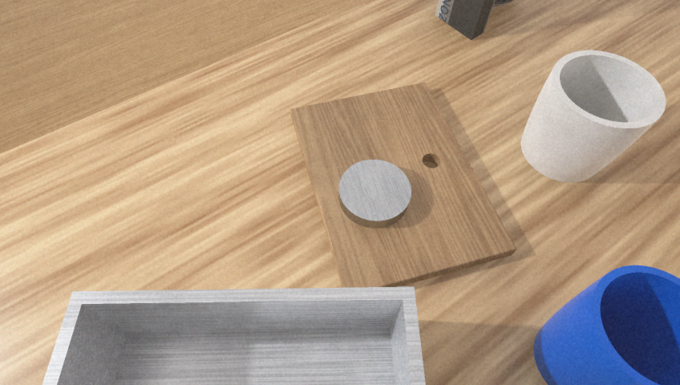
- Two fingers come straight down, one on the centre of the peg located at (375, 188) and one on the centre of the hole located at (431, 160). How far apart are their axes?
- Approx. 4.7 centimeters
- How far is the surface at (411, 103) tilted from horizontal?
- Approx. 0 degrees
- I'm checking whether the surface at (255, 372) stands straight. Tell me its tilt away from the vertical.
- Approx. 90 degrees
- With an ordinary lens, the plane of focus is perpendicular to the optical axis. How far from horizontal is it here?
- Approx. 32 degrees
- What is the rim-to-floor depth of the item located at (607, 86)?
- Approx. 5.6 centimeters
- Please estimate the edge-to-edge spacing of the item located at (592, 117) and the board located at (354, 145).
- Approx. 4.2 centimeters
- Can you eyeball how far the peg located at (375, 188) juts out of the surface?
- Approx. 0.9 centimeters
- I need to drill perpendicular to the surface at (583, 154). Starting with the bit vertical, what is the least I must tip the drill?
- Approx. 86 degrees
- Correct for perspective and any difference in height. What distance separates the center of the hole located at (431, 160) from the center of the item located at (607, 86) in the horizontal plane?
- Approx. 9.3 centimeters
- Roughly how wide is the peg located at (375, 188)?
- Approx. 4.3 centimeters
